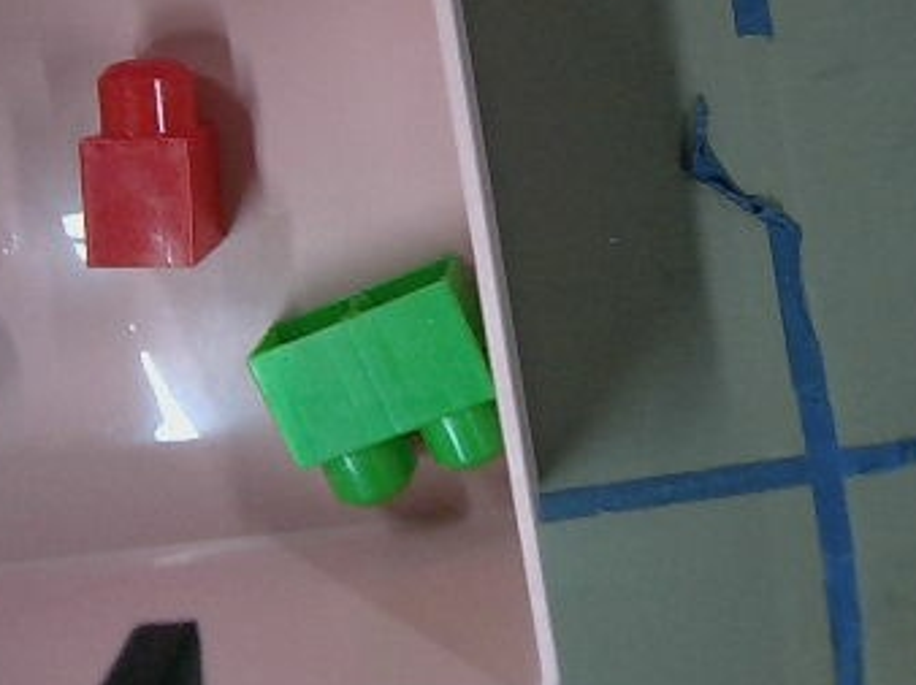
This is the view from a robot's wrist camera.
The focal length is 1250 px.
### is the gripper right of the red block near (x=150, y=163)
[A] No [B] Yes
[B] Yes

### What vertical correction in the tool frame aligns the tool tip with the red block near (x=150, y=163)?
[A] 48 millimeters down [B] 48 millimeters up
[B] 48 millimeters up

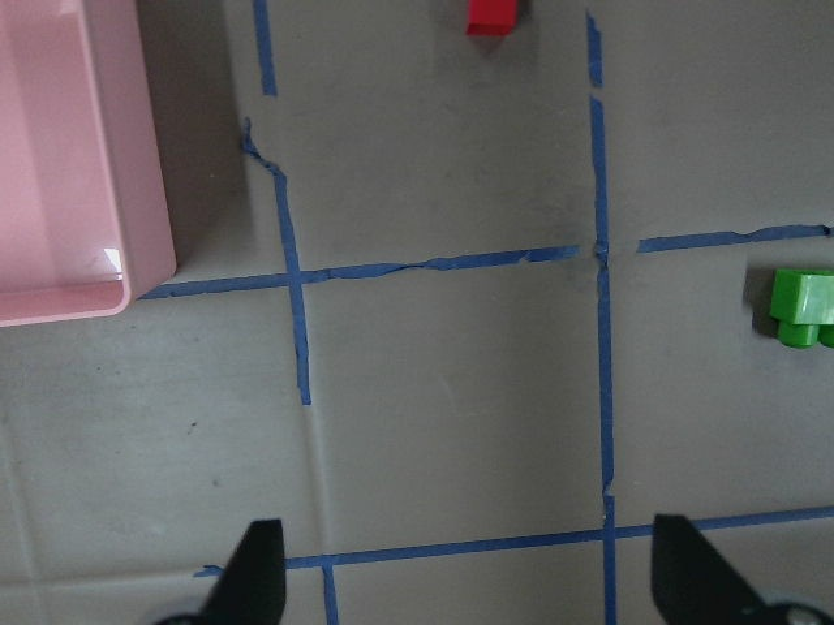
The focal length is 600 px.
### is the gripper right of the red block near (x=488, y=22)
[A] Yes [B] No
[B] No

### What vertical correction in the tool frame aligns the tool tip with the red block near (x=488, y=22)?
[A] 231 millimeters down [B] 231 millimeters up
[B] 231 millimeters up

